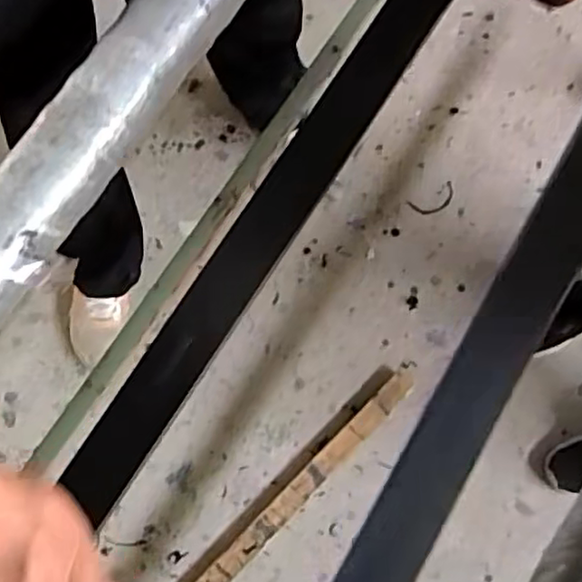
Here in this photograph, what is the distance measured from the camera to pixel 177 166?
4.283 ft

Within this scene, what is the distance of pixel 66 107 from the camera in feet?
1.506

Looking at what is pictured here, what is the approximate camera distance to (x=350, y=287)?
1.269 metres

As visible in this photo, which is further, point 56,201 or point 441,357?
point 441,357

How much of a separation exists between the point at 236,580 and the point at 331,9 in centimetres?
120.4

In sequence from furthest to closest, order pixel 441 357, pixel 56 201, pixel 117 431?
pixel 441 357 > pixel 56 201 > pixel 117 431

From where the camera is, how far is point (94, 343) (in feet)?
3.742

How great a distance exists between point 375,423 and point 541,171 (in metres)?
0.632

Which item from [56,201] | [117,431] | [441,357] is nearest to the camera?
[117,431]

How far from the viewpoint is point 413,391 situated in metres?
1.210

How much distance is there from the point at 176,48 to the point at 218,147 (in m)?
0.847

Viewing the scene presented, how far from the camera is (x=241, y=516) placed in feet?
3.627

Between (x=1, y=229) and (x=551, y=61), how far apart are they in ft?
4.570

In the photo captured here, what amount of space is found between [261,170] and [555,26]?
89.5 centimetres

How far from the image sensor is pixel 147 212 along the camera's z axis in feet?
4.156

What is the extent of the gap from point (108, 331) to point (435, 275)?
2.104 feet

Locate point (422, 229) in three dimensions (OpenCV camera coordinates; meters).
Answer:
(0.255, -0.113, 1.352)

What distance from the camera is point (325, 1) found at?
151.0 centimetres

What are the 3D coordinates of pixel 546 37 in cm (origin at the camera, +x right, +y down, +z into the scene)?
(53.5, -52.6, 154.4)

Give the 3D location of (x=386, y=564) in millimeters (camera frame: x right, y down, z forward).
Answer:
(56, 163, 369)

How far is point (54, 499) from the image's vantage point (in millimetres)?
336

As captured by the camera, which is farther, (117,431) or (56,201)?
(56,201)
